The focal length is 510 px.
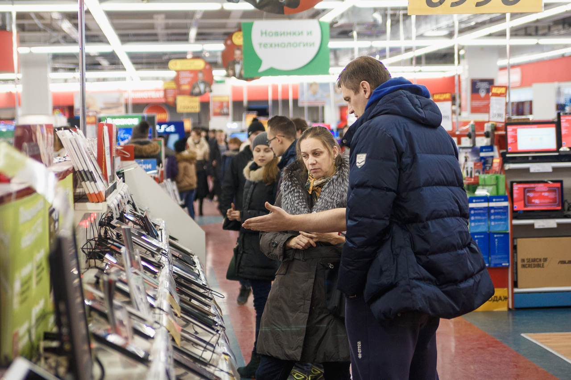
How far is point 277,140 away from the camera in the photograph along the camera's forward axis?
3.39 meters

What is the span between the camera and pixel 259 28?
268 inches

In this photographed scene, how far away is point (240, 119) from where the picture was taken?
2800 centimetres

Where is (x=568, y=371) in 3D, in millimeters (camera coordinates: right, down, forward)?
(1876, 1206, 3404)

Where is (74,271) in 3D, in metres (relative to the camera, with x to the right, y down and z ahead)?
(-0.43, 0.16, 1.04)

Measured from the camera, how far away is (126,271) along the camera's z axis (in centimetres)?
137

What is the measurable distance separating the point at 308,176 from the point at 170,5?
242 inches

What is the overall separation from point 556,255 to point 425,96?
3.65 metres

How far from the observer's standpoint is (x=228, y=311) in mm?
4848

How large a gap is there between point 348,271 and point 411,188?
0.37m

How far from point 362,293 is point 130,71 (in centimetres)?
1748

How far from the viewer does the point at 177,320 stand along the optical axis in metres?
1.89

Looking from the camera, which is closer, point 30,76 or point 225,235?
point 225,235

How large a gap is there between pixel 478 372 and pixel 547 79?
16.6m

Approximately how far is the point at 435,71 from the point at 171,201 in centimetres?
2125

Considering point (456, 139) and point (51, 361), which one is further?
point (456, 139)

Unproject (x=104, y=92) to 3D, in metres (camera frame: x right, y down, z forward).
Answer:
(-7.15, -3.85, 20.27)

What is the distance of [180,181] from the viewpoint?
8.84 meters

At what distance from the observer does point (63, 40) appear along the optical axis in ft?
59.3

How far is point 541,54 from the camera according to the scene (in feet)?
55.2

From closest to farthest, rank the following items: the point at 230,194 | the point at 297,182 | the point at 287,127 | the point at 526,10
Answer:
1. the point at 297,182
2. the point at 287,127
3. the point at 526,10
4. the point at 230,194

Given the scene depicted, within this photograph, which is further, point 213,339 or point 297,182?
point 297,182

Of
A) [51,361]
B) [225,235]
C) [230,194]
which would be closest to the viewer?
[51,361]
